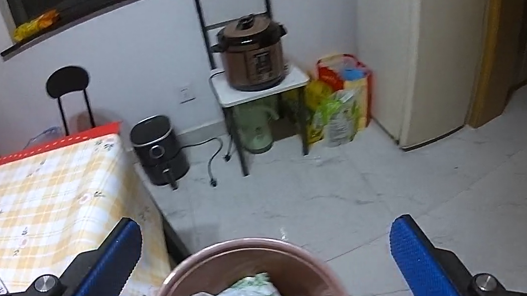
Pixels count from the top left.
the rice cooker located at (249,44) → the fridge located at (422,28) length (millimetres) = 687
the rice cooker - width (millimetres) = 254
